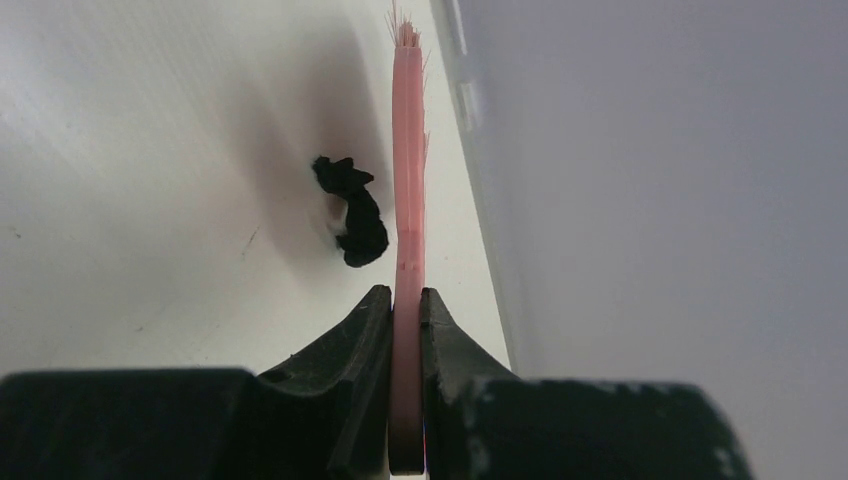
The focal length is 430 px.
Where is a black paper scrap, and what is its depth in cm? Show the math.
Position in the image: (355, 214)
Edge pixels: (339, 160), (371, 261)
Size in pixels = √((371 − 339)² + (261 − 160)²) = 106 px
Real size ≈ 6.3 cm
Distance = focal length × real size ÷ size in pixels = 430 × 6.3 ÷ 106 = 25.6 cm
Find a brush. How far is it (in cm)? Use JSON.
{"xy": [407, 180], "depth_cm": 14.6}
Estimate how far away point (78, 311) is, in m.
0.164
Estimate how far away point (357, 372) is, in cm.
7.6
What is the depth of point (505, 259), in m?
0.445
